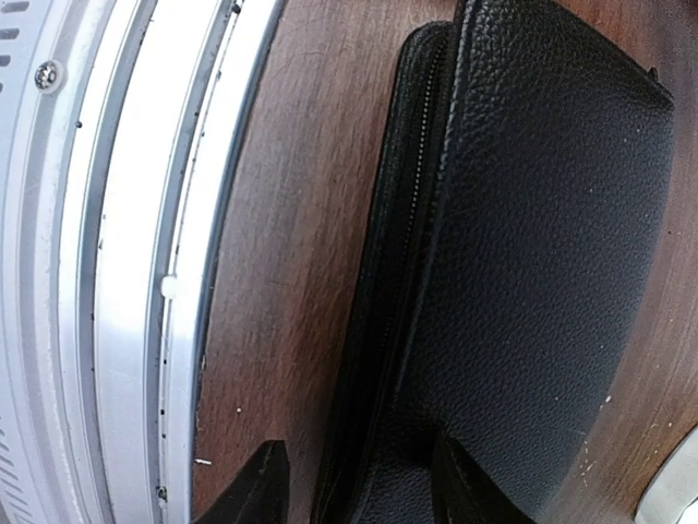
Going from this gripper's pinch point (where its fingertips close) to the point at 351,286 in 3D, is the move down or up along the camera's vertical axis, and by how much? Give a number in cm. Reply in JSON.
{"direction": "up", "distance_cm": 4.6}

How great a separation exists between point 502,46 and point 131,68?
11.1cm

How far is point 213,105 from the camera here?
0.102 m

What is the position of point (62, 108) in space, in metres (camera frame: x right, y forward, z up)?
(-0.100, 0.092, 0.052)

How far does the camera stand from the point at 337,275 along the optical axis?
0.385ft

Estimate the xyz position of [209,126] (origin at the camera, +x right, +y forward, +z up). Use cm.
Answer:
(-4.5, 10.3, 4.1)

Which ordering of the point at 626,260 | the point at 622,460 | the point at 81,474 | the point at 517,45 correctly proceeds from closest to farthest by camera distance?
the point at 517,45 < the point at 626,260 < the point at 81,474 < the point at 622,460

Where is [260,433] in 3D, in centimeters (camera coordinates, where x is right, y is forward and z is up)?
(-3.6, 12.6, -6.6)

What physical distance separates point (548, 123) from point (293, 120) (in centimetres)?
7.3

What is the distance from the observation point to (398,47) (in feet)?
0.343

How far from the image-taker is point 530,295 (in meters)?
0.092

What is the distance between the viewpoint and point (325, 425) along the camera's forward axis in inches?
5.05

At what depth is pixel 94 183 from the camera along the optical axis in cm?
10.0

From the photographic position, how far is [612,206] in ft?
0.307

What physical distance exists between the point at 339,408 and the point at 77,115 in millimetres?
137

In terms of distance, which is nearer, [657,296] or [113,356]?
[113,356]

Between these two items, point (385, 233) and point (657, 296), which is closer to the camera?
point (385, 233)

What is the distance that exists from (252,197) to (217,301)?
3.6 centimetres

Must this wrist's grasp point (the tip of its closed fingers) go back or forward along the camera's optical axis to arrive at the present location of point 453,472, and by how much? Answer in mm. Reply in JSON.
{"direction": "back", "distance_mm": 18}

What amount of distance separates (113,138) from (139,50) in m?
0.030

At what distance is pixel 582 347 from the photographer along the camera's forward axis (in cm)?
10.3

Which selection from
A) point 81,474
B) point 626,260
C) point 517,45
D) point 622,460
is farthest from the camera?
point 622,460

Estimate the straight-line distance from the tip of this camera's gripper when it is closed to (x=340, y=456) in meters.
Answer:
0.028

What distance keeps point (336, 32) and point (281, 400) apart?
12.5 cm

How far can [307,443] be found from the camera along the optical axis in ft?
0.424

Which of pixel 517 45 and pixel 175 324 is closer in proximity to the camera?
pixel 517 45

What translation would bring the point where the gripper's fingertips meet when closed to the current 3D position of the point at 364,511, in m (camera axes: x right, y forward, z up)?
(0.002, 0.005, -0.024)
